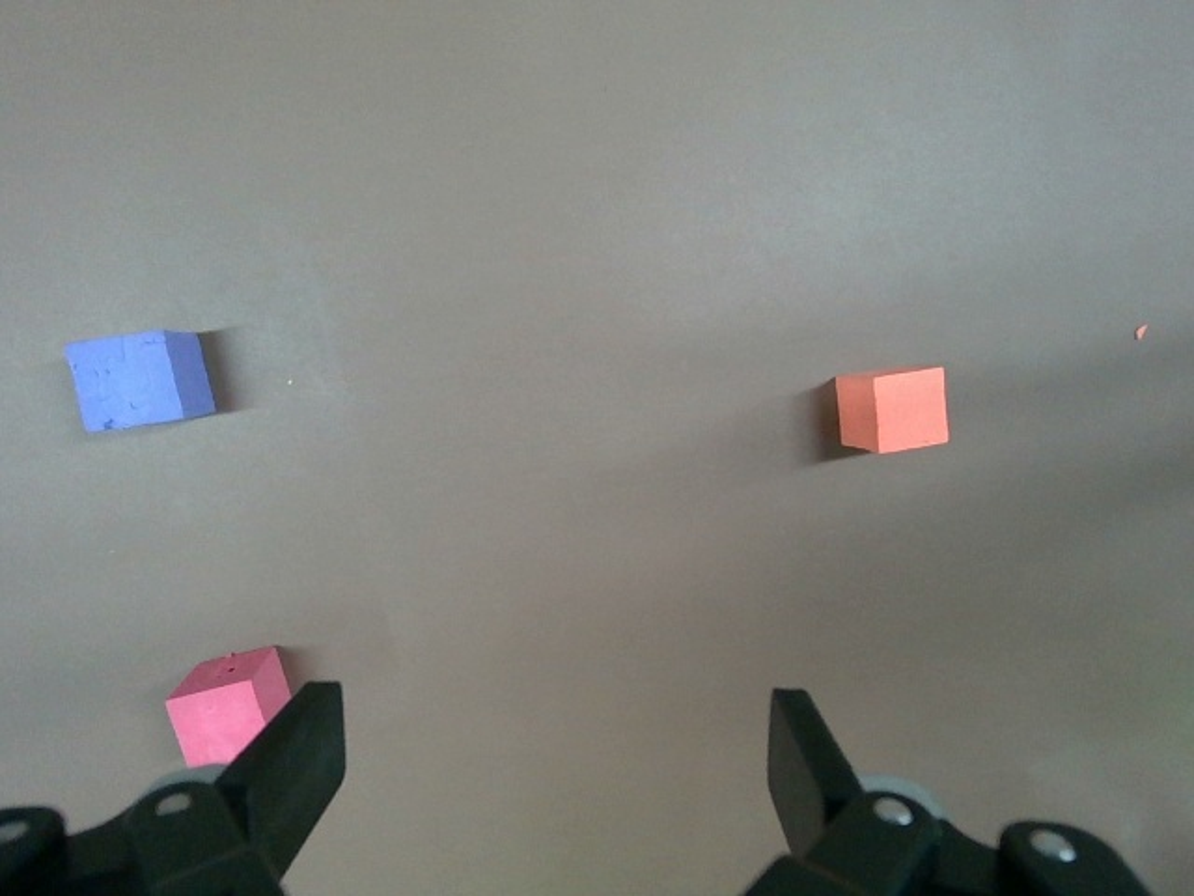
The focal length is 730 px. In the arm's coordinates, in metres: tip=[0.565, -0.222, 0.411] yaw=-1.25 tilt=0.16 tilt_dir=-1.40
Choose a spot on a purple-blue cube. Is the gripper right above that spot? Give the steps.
Purple-blue cube: pixel (138, 378)
Spot straight below the gripper: (508, 478)
Gap right in the picture: about -0.239 m
Gap up in the picture: about 0.085 m
Picture right, in the arm's axes = (cos(yaw), sin(yaw)) = (cos(-1.25), sin(-1.25)) = (0.315, -0.949)
Picture up, in the arm's axes = (-sin(yaw), cos(yaw)) = (0.949, 0.315)
Move = gap right * picture right + gap up * picture up = -0.239 * (0.315, -0.949) + 0.085 * (0.949, 0.315) = (0.005, 0.254) m
New position = tip + move = (0.565, -0.222) + (0.005, 0.254) = (0.570, 0.032) m
Length of the move = sqrt(0.005^2 + 0.254^2) = 0.254 m
Lined up (within 0.02 m)? 0.254 >= 0.02, so no
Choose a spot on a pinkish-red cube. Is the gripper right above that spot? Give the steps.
Pinkish-red cube: pixel (230, 695)
Spot straight below the gripper: (508, 478)
Gap right in the picture: about -0.202 m
Gap up in the picture: about -0.139 m
Picture right, in the arm's axes = (cos(yaw), sin(yaw)) = (cos(-1.25), sin(-1.25)) = (0.315, -0.949)
Picture up, in the arm's axes = (-sin(yaw), cos(yaw)) = (0.949, 0.315)
Move = gap right * picture right + gap up * picture up = -0.202 * (0.315, -0.949) + (-0.139) * (0.949, 0.315) = (-0.196, 0.148) m
New position = tip + move = (0.565, -0.222) + (-0.196, 0.148) = (0.369, -0.074) m
Length of the move = sqrt((-0.196)^2 + 0.148^2) = 0.246 m
Lined up (within 0.02 m)? 0.246 >= 0.02, so no
